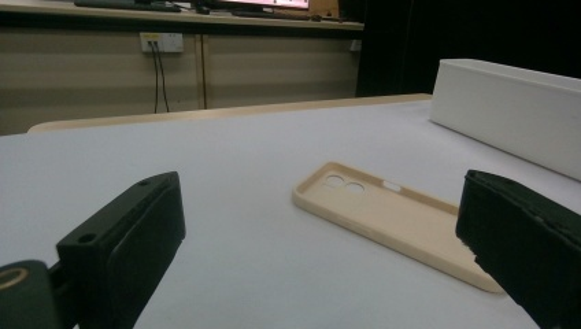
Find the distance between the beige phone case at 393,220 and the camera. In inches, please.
Approx. 10.0 inches
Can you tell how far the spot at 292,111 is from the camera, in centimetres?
Approx. 46.3 centimetres
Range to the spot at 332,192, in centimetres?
Approx. 28.2 centimetres
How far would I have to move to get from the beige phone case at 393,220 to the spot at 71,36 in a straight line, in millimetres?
Approx. 1372 millimetres
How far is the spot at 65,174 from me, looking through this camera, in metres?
Approx. 0.272 metres
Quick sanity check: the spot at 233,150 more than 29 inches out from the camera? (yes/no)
No
